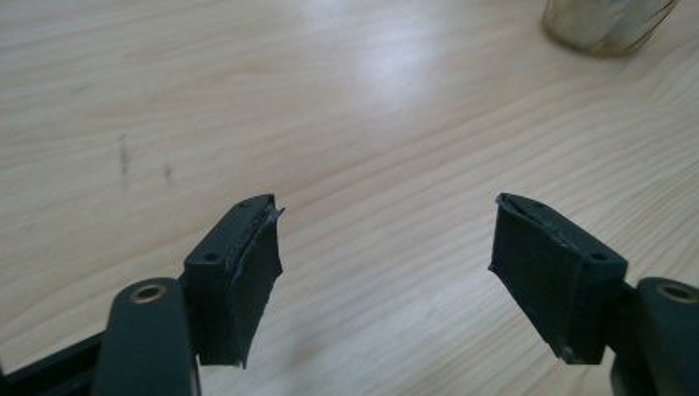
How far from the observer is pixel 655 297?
62 mm

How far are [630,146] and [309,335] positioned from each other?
0.202 metres

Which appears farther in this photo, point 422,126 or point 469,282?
point 422,126

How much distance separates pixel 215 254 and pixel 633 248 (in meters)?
0.182

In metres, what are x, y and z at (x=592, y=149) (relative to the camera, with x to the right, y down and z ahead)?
(0.135, -0.027, 0.198)

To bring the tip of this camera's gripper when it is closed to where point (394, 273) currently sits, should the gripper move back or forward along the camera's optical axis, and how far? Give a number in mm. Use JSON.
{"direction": "forward", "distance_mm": 42}

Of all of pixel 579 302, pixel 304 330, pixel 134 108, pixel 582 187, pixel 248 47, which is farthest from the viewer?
pixel 248 47

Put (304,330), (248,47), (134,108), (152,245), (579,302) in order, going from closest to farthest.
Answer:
1. (579,302)
2. (304,330)
3. (152,245)
4. (134,108)
5. (248,47)

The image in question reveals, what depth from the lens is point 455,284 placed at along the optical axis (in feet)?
0.501

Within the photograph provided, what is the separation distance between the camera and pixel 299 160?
19.1cm

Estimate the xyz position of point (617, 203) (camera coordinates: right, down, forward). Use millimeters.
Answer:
(133, 3, 177)

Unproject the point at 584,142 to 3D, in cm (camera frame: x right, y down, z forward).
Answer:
(13.2, -3.1, 20.0)

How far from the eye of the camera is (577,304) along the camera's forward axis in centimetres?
7.1

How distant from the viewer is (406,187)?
18.2 centimetres

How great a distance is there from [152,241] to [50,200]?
6.3 centimetres

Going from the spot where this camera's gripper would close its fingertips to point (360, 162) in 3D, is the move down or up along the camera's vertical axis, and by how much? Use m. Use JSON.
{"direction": "up", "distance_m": 0.026}

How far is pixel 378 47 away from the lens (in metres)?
0.251

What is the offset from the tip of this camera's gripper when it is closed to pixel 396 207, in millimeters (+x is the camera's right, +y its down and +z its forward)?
(13, -3, 62)

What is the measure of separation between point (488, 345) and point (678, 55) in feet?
0.848

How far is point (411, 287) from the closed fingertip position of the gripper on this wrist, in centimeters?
5.2

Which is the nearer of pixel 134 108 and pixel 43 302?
pixel 43 302

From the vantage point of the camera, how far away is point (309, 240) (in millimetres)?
164

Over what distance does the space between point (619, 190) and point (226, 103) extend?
22.3 centimetres

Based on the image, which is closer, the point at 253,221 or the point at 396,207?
the point at 253,221

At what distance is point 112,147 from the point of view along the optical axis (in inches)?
7.72

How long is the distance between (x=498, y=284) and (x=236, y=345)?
0.118 m

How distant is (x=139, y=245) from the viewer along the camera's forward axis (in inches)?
6.39
